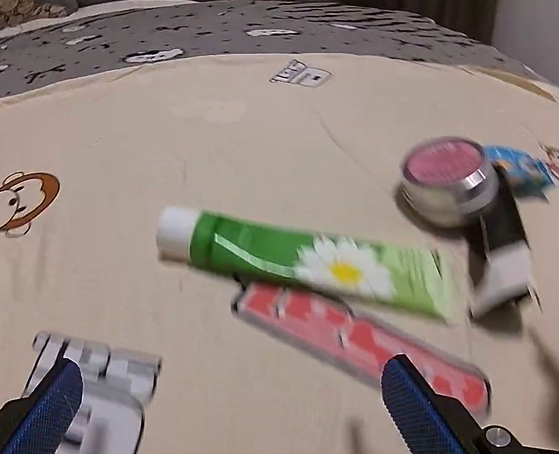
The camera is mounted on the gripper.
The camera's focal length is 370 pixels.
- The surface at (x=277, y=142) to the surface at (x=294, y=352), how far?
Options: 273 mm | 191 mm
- 191 mm
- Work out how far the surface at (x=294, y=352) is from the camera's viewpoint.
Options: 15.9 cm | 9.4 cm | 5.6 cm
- 15.9 cm
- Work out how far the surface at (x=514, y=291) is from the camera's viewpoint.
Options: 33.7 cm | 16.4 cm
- 16.4 cm
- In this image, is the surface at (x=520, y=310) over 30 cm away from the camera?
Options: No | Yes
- No
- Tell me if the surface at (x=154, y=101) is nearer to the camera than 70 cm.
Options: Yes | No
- Yes
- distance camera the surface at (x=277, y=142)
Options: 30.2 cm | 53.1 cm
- 30.2 cm
